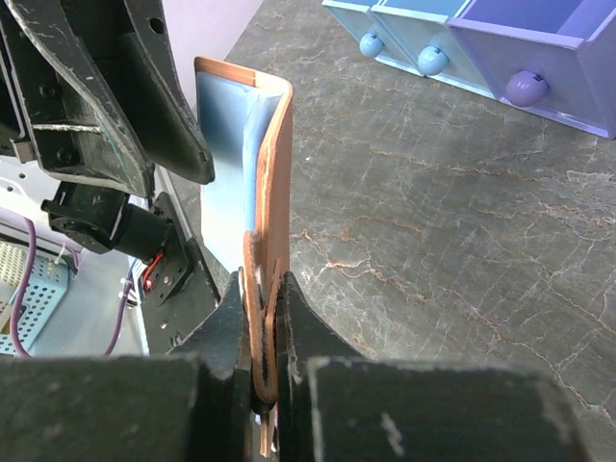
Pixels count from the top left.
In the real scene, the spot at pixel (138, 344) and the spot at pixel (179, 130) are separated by 39.6 centimeters, point to point.
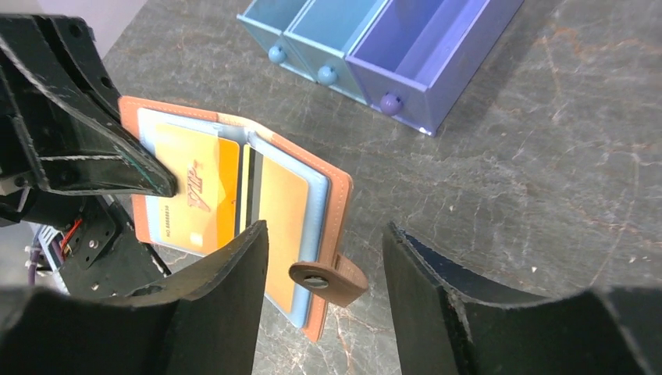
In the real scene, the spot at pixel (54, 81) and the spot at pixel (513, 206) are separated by 31.0 centimeters, point to point.
